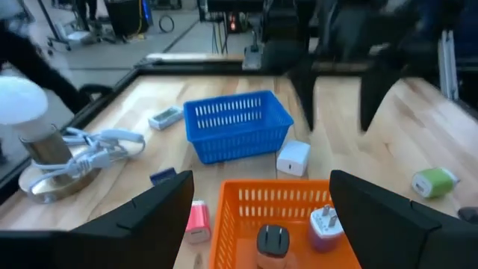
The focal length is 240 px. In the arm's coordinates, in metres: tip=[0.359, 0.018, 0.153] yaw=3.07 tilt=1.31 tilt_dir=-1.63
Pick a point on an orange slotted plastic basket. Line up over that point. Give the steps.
Orange slotted plastic basket: at (259, 202)
Where the gripper would land: below the image
Error right in the image ≈ 0.004 m
Error up in the image ≈ 0.095 m
Image right, in the arm's axes = (cos(yaw), sin(yaw)) = (cos(3.07), sin(3.07)) = (-0.997, 0.072)
Image up, in the arm's axes = (-sin(yaw), cos(yaw)) = (-0.072, -0.997)
Move = error right × image right + error up × image up = 0.004 × (-0.997, 0.072) + 0.095 × (-0.072, -0.997) = (-0.011, -0.094) m
New position = tip + move = (0.359, 0.018) + (-0.011, -0.094) = (0.348, -0.076) m
Length of the move = √((-0.011)² + (-0.094)²) = 0.095 m
Lined up to begin with (within 0.02 m)? 0.095 ≥ 0.02, so no
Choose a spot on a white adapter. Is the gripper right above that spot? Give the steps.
White adapter: at (293, 159)
Where the gripper would land: below the image
Error right in the image ≈ 0.056 m
Error up in the image ≈ 0.174 m
Image right, in the arm's axes = (cos(yaw), sin(yaw)) = (cos(3.07), sin(3.07)) = (-0.997, 0.072)
Image up, in the arm's axes = (-sin(yaw), cos(yaw)) = (-0.072, -0.997)
Move = error right × image right + error up × image up = 0.056 × (-0.997, 0.072) + 0.174 × (-0.072, -0.997) = (-0.068, -0.169) m
New position = tip + move = (0.359, 0.018) + (-0.068, -0.169) = (0.291, -0.151) m
Length of the move = √((-0.068)² + (-0.169)²) = 0.182 m
Lined up (within 0.02 m)? 0.182 ≥ 0.02, so no
